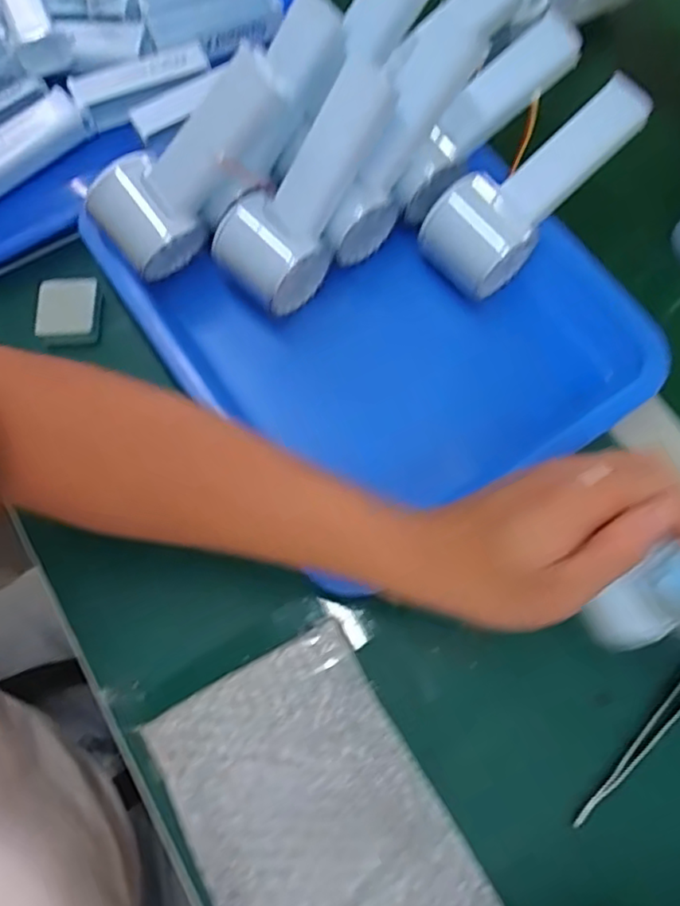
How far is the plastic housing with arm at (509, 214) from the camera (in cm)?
40.5
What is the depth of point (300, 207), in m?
0.365
